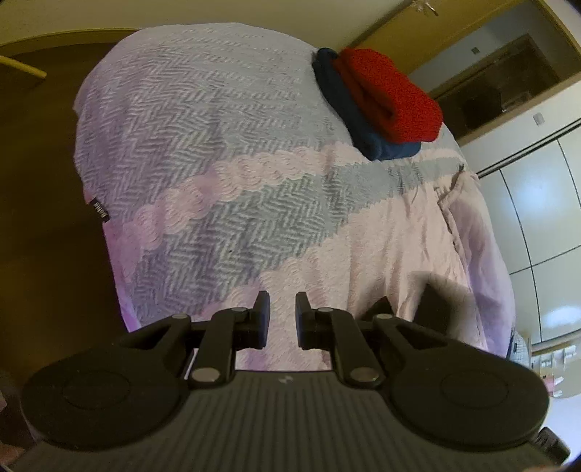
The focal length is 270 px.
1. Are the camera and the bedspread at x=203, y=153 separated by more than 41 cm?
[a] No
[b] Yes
[a] No
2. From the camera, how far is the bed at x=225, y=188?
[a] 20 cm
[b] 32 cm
[a] 20 cm
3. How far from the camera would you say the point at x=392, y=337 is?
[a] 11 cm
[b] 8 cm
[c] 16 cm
[b] 8 cm
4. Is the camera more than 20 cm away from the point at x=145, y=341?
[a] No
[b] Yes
[a] No
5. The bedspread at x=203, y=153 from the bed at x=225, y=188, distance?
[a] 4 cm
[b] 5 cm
[a] 4 cm
